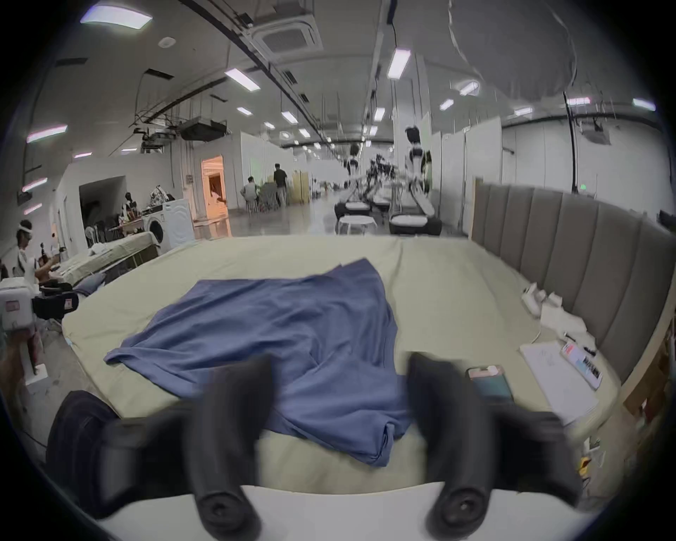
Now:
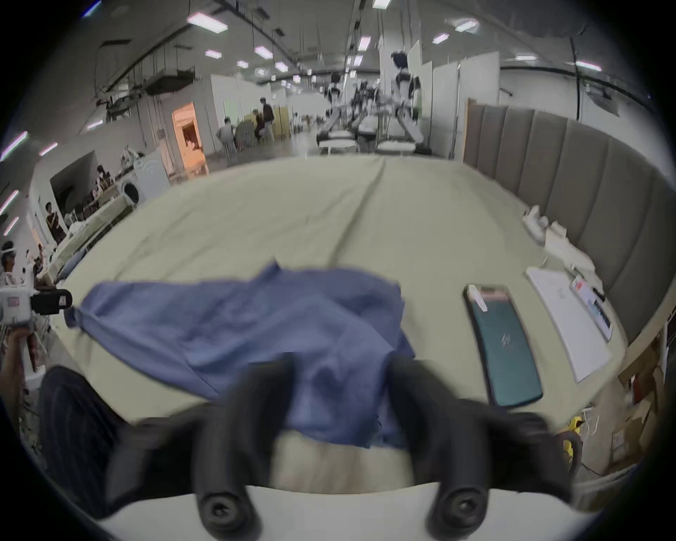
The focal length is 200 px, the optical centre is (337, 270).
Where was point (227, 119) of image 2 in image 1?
[251, 178]
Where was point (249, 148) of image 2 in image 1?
[270, 210]
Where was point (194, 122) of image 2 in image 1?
[220, 174]
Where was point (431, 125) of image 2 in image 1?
[441, 195]
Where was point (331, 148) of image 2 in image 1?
[350, 225]
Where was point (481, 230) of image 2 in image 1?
[484, 315]
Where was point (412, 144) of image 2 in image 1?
[424, 217]
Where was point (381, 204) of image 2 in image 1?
[400, 295]
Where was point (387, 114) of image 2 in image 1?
[400, 186]
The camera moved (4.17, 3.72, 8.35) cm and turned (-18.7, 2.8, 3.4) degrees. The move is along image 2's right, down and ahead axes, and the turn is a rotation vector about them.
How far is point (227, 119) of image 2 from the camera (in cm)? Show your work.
In image 1: (251, 178)
Lens distortion: too large to triangulate
Depth by eye ≈ 460.4 cm
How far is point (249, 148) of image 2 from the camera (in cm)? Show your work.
In image 1: (270, 210)
Lens distortion: too large to triangulate
Depth by eye ≈ 538.2 cm
